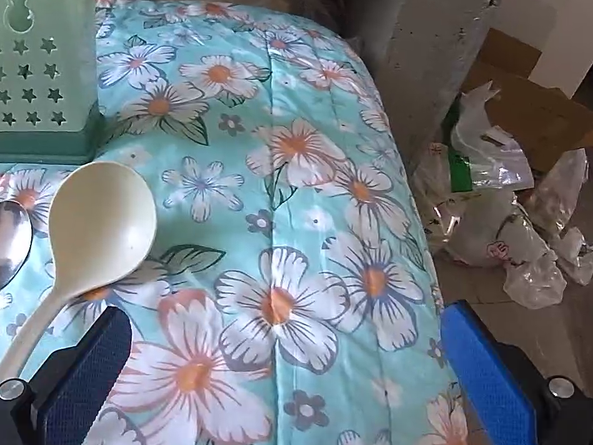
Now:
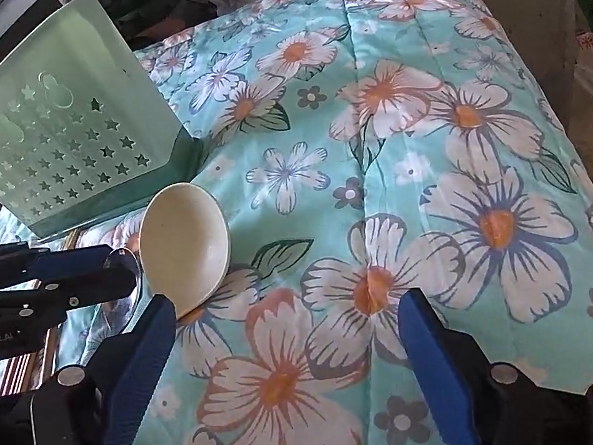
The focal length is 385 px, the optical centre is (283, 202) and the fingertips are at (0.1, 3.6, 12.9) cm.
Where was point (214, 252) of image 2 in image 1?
[134, 240]
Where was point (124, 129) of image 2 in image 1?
[61, 81]
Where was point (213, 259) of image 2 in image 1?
[132, 247]
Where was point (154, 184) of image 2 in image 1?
[56, 145]
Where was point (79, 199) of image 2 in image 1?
out of view
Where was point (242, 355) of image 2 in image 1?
[156, 341]
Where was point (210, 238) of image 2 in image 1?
[133, 226]
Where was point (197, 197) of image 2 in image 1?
[131, 182]
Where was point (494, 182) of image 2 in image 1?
[374, 248]
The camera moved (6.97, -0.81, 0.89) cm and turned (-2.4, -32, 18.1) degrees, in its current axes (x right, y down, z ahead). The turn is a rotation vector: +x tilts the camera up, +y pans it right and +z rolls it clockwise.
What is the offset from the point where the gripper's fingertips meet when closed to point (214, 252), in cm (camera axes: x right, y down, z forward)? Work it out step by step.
In image 1: (134, 240)
Lens distortion: small
Corrected for the turn = (134, 240) rotated by (2.4, 32, -18.1) degrees = (369, 231)
Disparity in x = 369 - 214 = 155 px
Pixels from centre = 369 - 283 = 86 px
Depth = (focal length * move right - pixels from centre * move ahead) / disparity = (385 * 6.97 - 86 * 0.89) / 155 = (2683.45 - 76.54) / 155 = 2606.91 / 155 = 16.8 cm
Right of the camera = (x - centre x) * depth / focal length = (214 - 283) * 16.8 / 385 = -3.0 cm
Down from the camera = (y - centre y) * depth / focal length = (252 - 202) * 16.8 / 385 = 2.2 cm
From the fingertips = (right, down, depth) - fingertips = (-3.0, 2.2, 16.8) - (0.1, 3.6, 12.9) = (-3.1, -1.4, 3.9) cm
Between the fingers? no
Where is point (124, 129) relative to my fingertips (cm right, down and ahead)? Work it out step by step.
In image 1: (61, 81)
Lens distortion: too large to triangulate
Depth by eye ≈ 21.9 cm
Right of the camera ≈ -9.8 cm
Down from the camera ≈ -4.5 cm
From the fingertips = (right, down, depth) - fingertips = (-9.8, -4.5, 21.9) - (0.1, 3.6, 12.9) = (-9.9, -8.1, 9.0) cm
Between the fingers? no
